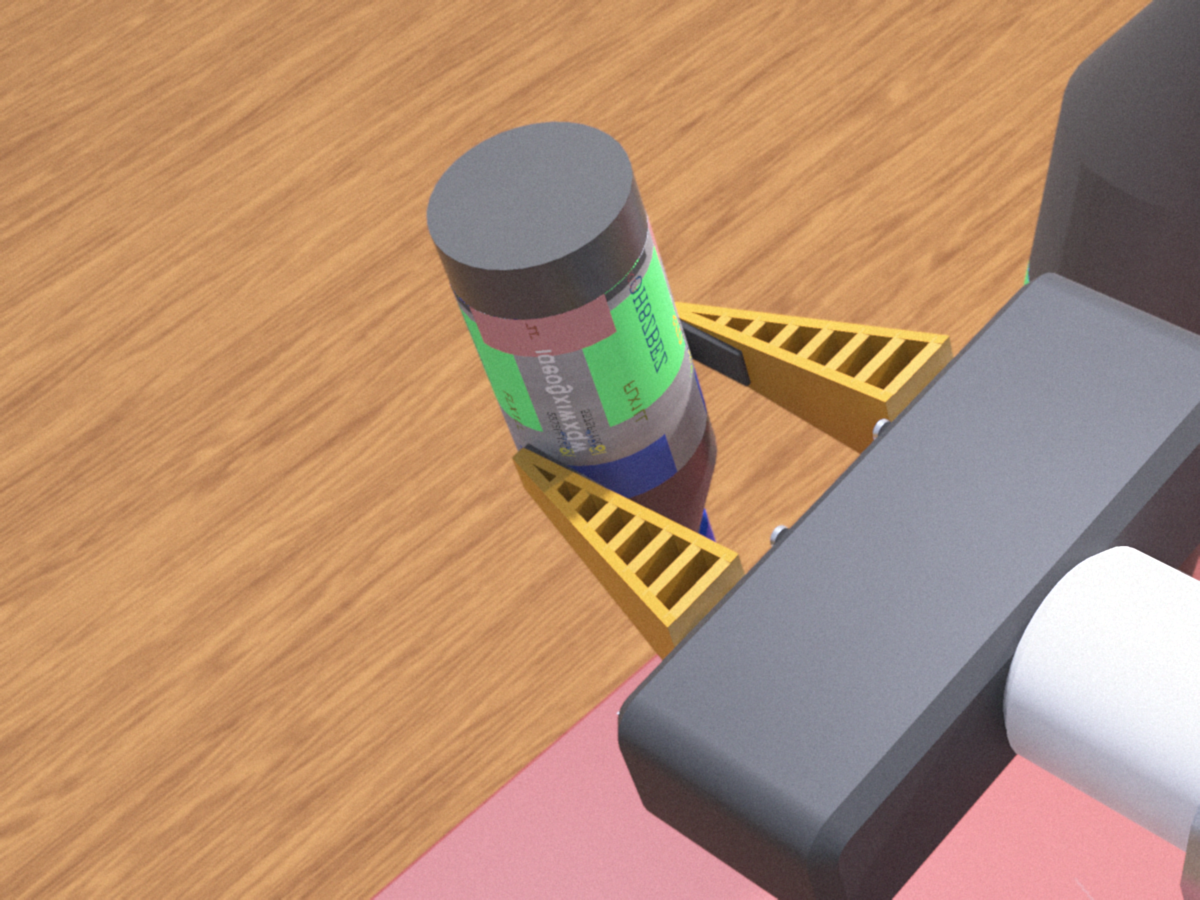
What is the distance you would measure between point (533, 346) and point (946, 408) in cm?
8.8

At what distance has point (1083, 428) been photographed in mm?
477

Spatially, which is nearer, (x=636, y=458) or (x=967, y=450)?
(x=967, y=450)

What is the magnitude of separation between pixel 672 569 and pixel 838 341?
74 millimetres

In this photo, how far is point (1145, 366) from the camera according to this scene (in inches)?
19.04

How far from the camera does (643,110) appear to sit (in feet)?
7.185

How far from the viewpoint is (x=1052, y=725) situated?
44.3cm

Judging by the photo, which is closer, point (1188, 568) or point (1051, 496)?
point (1051, 496)

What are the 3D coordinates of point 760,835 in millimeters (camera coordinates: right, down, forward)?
(30, 72, 439)

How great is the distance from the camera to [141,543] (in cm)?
187.3

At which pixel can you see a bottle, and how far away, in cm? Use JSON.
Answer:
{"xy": [576, 313], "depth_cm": 49.3}

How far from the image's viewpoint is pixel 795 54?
2.239m

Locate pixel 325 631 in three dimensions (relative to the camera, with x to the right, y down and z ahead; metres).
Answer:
(-0.214, 0.141, 1.819)

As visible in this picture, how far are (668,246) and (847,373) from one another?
156.9 centimetres

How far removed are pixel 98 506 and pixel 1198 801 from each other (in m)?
1.560

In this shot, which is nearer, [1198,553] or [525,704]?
[1198,553]

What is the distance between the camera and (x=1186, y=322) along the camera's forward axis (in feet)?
2.517

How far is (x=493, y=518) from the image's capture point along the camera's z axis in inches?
74.35
